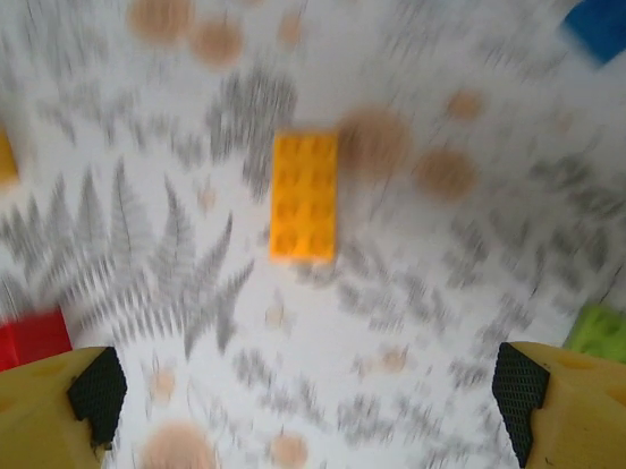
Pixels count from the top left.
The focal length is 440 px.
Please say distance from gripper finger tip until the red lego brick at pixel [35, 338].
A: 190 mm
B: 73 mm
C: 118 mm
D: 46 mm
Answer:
A: 190 mm
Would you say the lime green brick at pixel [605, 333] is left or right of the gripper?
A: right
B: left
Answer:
A: right
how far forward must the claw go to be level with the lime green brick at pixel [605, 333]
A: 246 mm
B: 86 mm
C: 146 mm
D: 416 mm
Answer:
B: 86 mm
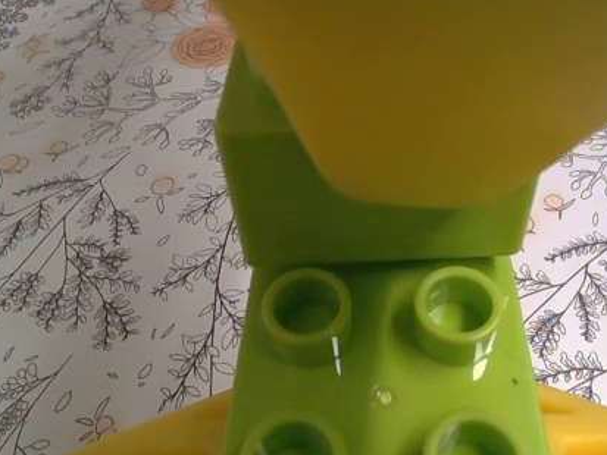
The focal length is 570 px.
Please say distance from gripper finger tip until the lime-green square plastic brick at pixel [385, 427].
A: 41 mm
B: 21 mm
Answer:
A: 41 mm
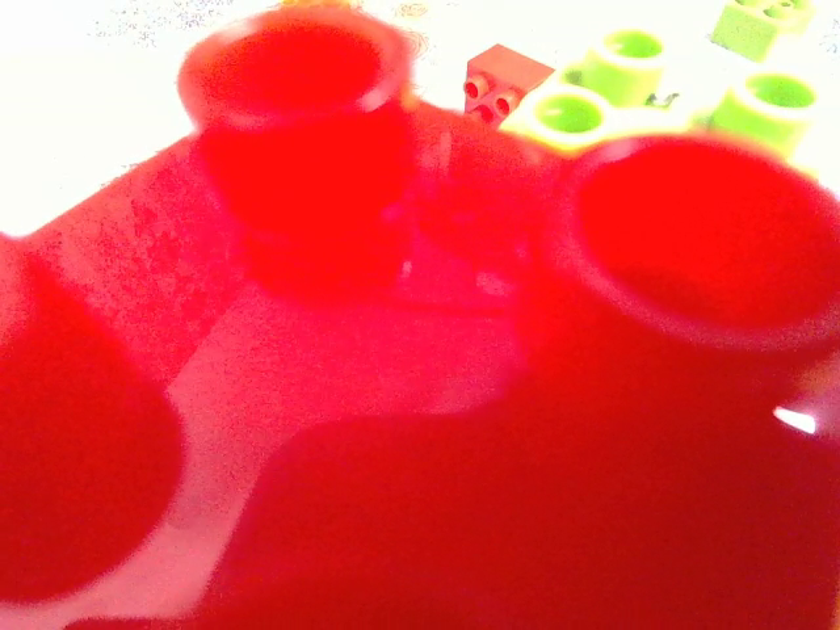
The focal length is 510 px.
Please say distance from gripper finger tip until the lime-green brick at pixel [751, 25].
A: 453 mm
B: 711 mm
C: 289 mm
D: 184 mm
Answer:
C: 289 mm
